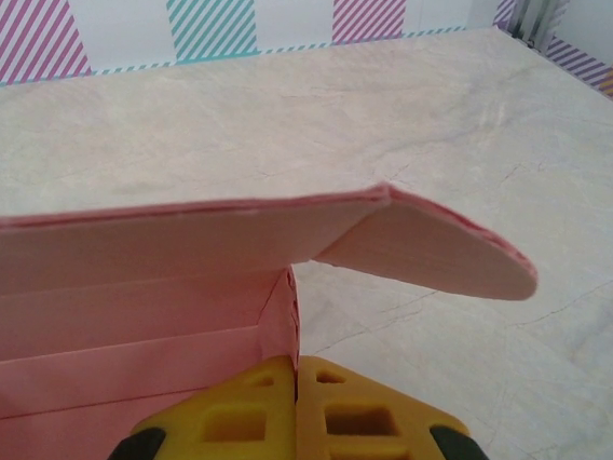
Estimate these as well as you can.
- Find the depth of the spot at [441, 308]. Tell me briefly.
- The depth of the spot at [441, 308] is 0.226m.
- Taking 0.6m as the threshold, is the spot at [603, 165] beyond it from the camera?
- No.
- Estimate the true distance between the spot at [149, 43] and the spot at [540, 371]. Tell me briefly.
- The estimated distance from the spot at [540, 371] to the spot at [149, 43] is 0.430m.
